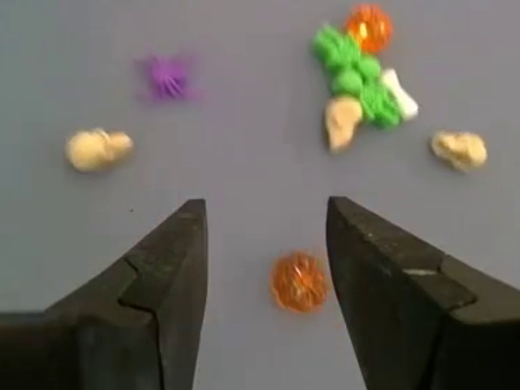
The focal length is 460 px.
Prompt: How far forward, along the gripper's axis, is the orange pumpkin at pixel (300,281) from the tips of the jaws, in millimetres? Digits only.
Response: 56

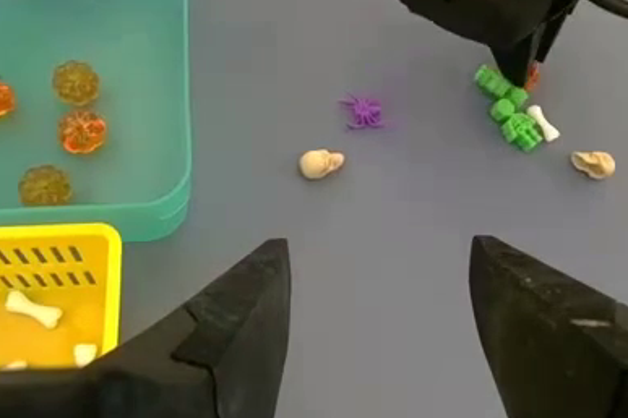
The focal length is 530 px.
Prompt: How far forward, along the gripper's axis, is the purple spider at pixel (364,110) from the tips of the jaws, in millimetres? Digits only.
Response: 208

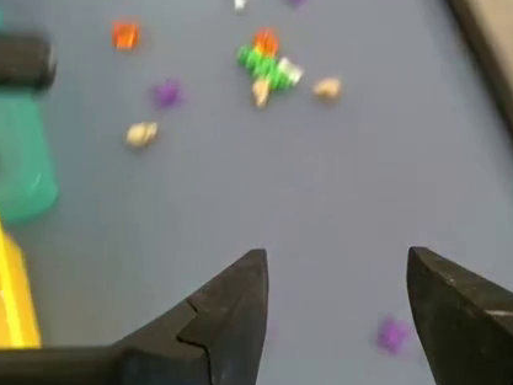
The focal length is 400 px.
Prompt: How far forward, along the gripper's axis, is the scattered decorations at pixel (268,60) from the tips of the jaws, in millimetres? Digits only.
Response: 291

